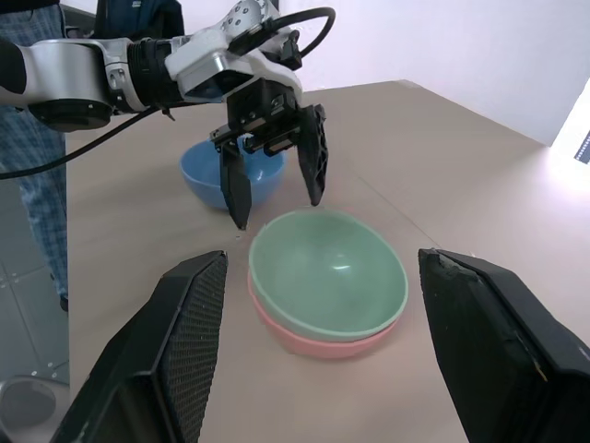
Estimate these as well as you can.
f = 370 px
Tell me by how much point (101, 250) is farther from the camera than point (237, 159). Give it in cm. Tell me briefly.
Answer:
Something like 7.0 cm.
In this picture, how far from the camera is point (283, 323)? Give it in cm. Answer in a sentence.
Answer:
Point (283, 323) sits about 27.2 cm away.
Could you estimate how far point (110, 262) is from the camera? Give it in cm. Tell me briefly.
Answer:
37.3 cm from the camera.
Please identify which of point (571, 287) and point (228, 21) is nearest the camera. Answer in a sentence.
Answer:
Point (228, 21) is the nearer one.
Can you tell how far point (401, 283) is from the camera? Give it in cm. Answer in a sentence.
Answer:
The camera is 31.0 cm from point (401, 283).
